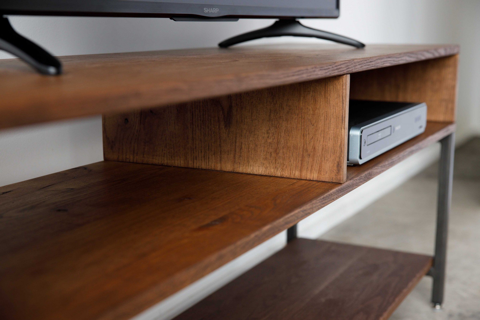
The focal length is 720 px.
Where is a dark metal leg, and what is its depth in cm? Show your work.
Pixel: (443, 218)
Edges: (437, 307), (451, 133)
Size in pixels = sqrt((451 - 437)**2 + (307 - 133)**2) = 175 px
Real size ~ 32.8 cm
Depth = focal length * real size / size in pixels = 720 * 32.8 / 175 = 134.9 cm
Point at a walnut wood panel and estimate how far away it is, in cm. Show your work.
Pixel: (243, 132)
Edges: (105, 140), (347, 126)
Size in pixels = sqrt((347 - 105)**2 + (140 - 126)**2) = 242 px
Real size ~ 30.4 cm
Depth = focal length * real size / size in pixels = 720 * 30.4 / 242 = 90.4 cm
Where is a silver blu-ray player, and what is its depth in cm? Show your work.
Pixel: (381, 127)
Edges: (349, 141), (425, 108)
Size in pixels = sqrt((425 - 349)**2 + (141 - 108)**2) = 83 px
Real size ~ 11.9 cm
Depth = focal length * real size / size in pixels = 720 * 11.9 / 83 = 103.2 cm
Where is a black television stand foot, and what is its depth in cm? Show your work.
Pixel: (289, 30)
Edges: (218, 43), (364, 45)
Size in pixels = sqrt((364 - 218)**2 + (45 - 43)**2) = 146 px
Real size ~ 22.8 cm
Depth = focal length * real size / size in pixels = 720 * 22.8 / 146 = 112.4 cm
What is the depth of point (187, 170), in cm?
95.1
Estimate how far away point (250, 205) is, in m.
0.83
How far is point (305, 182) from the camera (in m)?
0.89
